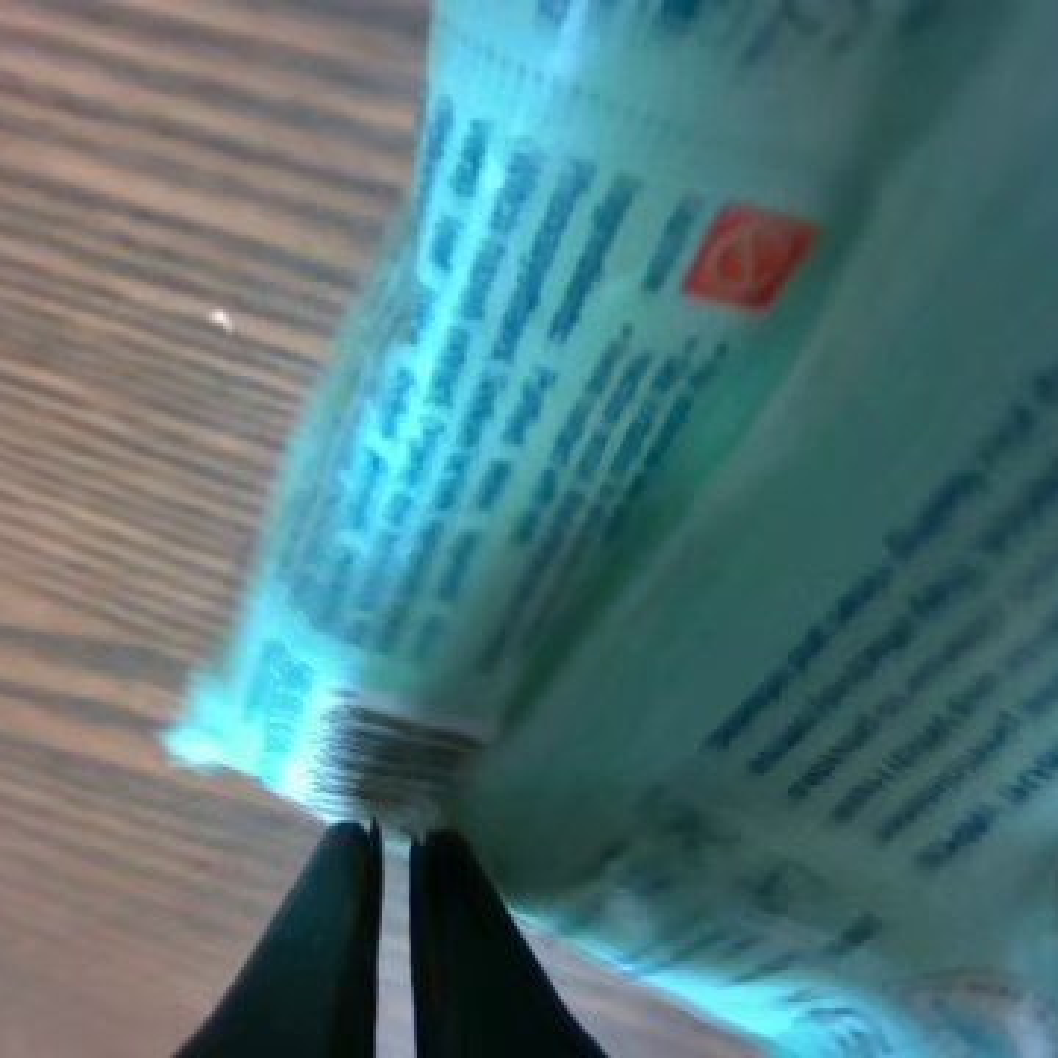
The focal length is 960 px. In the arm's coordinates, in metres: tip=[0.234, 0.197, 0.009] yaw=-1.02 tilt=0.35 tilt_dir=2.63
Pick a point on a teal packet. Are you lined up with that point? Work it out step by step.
Teal packet: pixel (1035, 318)
Spot straight below the gripper: (449, 750)
Gap right in the image: about 0.040 m
Gap up in the image: about 0.058 m
Image right, in the arm's axes = (cos(yaw), sin(yaw)) = (cos(-1.02), sin(-1.02)) = (0.523, -0.852)
Image up, in the arm's axes = (-sin(yaw), cos(yaw)) = (0.852, 0.523)
Move = gap right * image right + gap up * image up = 0.040 * (0.523, -0.852) + 0.058 * (0.852, 0.523) = (0.070, -0.004) m
New position = tip + move = (0.234, 0.197) + (0.070, -0.004) = (0.304, 0.193) m
Length of the move = sqrt(0.070^2 + (-0.004)^2) = 0.070 m
Lined up (within 0.02 m)? 0.070 >= 0.02, so no
